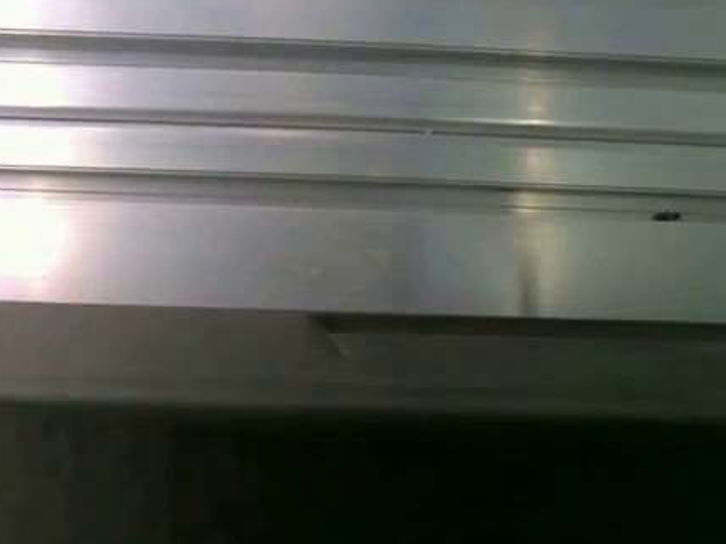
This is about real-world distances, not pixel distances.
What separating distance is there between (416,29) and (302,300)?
0.11 m

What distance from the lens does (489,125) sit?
21.3 centimetres

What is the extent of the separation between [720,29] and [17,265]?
0.806 feet

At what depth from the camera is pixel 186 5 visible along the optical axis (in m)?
0.20

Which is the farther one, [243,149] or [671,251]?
[671,251]

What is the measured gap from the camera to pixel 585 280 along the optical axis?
0.28 metres

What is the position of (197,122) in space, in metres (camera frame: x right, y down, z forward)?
(-0.051, -0.046, 0.202)

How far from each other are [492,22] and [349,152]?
58mm

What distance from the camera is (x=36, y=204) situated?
0.20 meters

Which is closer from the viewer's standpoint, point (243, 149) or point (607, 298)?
point (243, 149)

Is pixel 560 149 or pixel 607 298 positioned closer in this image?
pixel 560 149

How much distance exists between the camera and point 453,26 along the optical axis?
0.20 meters

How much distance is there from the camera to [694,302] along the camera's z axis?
283mm

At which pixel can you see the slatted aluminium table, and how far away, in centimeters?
[312,130], 20.7 centimeters

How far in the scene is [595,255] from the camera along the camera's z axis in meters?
0.28

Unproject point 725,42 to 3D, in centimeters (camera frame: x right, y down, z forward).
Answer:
(11.1, -7.0, 21.4)

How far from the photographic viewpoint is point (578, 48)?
0.690ft

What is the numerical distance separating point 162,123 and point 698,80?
0.548 feet
